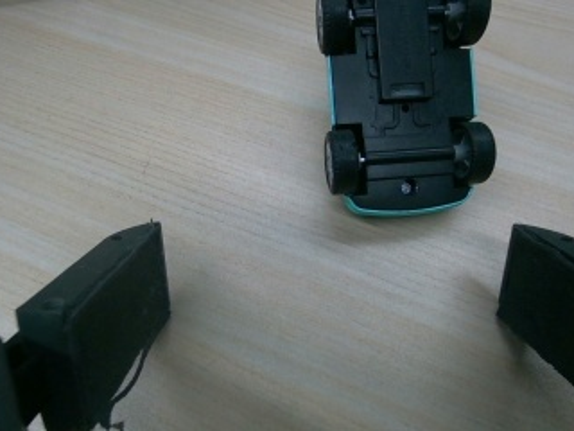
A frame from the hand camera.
> Determine whether point [510, 43] is positioned farther from the camera than point [467, 72].
Yes
> How far away does the small toy car at pixel [404, 99] sit from the point where this was shot (m)? Round it. Reply in plain English.
I'd say 0.10 m.
> Depth comparison between point [560, 266] and point [142, 369]: which is farther? Reply in plain English.
Point [142, 369] is further away.
> Need depth of point [212, 395] from the camera. Report lengths in m. Round it. Reply in plain English.
Depth: 0.09 m.
